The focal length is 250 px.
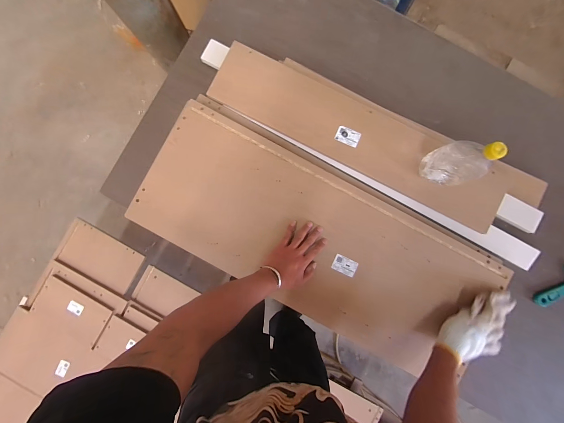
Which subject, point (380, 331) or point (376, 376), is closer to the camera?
point (380, 331)

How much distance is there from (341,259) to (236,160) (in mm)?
367

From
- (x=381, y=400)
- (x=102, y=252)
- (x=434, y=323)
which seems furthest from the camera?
(x=381, y=400)

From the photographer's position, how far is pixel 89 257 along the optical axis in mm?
1026

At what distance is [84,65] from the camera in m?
1.33

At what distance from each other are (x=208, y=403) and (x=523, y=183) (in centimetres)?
93.0

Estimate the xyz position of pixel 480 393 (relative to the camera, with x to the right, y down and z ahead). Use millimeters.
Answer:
(634, 581, 803)

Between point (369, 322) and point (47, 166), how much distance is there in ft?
5.33

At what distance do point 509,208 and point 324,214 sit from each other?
515mm

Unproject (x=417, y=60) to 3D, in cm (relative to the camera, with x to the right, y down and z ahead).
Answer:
(36.9, -41.0, 68.3)

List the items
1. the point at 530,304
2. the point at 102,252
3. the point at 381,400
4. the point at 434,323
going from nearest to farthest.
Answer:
1. the point at 434,323
2. the point at 530,304
3. the point at 102,252
4. the point at 381,400

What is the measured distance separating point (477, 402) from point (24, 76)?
2.42 m

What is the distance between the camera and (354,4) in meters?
0.68

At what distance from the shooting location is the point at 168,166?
640 millimetres

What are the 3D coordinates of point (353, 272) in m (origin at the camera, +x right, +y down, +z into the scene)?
(0.181, 0.153, 0.632)

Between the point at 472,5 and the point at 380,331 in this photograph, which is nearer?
the point at 380,331

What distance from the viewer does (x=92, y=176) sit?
4.399 ft

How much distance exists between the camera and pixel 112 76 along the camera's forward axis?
1.32 meters

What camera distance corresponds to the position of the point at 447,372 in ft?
1.73

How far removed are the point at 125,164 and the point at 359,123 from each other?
0.64 metres

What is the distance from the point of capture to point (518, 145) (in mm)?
679

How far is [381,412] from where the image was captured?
42.34 inches

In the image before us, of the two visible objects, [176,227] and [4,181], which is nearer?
[176,227]
